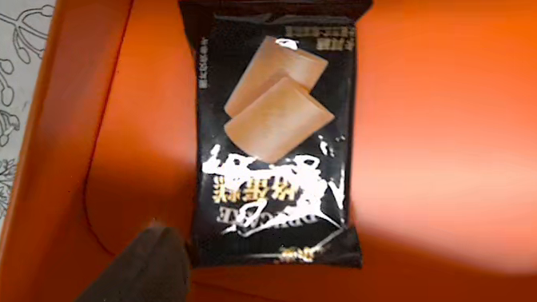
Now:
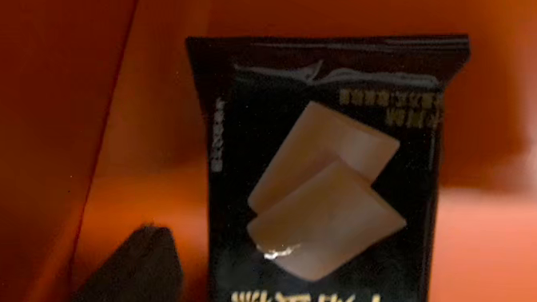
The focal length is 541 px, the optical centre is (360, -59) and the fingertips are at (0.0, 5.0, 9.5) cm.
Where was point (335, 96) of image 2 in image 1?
[283, 31]
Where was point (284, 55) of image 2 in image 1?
[247, 7]
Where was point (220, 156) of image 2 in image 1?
[205, 77]
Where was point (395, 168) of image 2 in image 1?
[325, 79]
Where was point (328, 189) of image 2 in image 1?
[280, 96]
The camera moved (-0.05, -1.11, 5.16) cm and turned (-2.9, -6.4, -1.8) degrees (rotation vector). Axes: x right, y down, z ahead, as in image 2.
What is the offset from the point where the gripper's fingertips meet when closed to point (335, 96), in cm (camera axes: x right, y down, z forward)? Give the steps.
Match in image 1: (283, 31)
Lens distortion: small
Corrected for the turn = (283, 31) rotated by (2.9, 6.4, 1.8) degrees = (342, 1)
Disparity in y = 1 - 96 = -95 px
Pixels from centre = 1 - (-59) = 60 px
Depth = (focal length * move down - pixels from centre * move ahead) / disparity = (541 * (-1.11) - 60 * 5.16) / (-95) = (-600.51 - 309.6) / (-95) = -910.11 / (-95) = 9.6 cm
Right of the camera: about -0.5 cm
Down from the camera: about 2.6 cm
Offset = (right, down, depth) - fingertips = (-0.5, 2.6, 9.6) - (0.0, 5.0, 9.5) = (-0.5, -2.4, 0.1) cm
Between the fingers? no
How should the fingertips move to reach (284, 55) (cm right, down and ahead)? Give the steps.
Match in image 1: (247, 7)
Lens distortion: small
Corrected for the turn = (247, 7) rotated by (2.9, 6.4, 1.8) degrees = (308, -24)
Disparity in y = -24 - 55 = -79 px
Pixels from centre = -24 - (-59) = 35 px
Depth = (focal length * move down - pixels from centre * move ahead) / disparity = (541 * (-1.11) - 35 * 5.16) / (-79) = (-600.51 - 180.6) / (-79) = -781.11 / (-79) = 9.9 cm
Right of the camera: about -1.4 cm
Down from the camera: about 1.9 cm
Offset = (right, down, depth) - fingertips = (-1.4, 1.9, 9.9) - (0.0, 5.0, 9.5) = (-1.4, -3.1, 0.4) cm
Between the fingers? no
